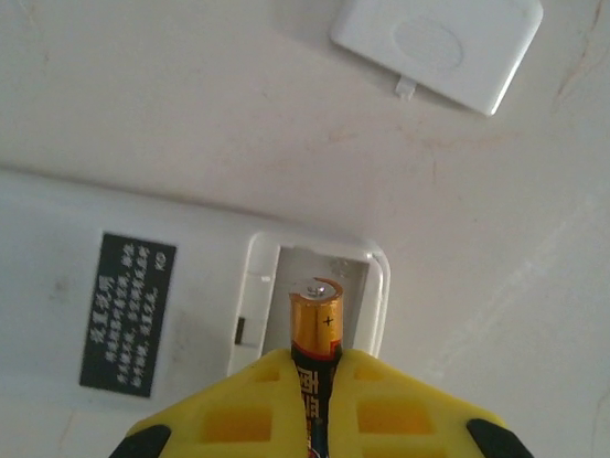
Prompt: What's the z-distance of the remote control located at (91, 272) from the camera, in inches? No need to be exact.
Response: 4 inches

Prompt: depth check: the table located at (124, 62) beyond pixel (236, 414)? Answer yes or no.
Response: Yes

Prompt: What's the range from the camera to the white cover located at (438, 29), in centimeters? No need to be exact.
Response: 11 centimeters

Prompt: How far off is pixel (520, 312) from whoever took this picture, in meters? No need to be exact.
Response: 0.12 meters

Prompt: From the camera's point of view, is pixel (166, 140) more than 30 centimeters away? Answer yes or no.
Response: No

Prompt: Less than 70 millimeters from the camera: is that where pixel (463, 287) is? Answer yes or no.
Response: No

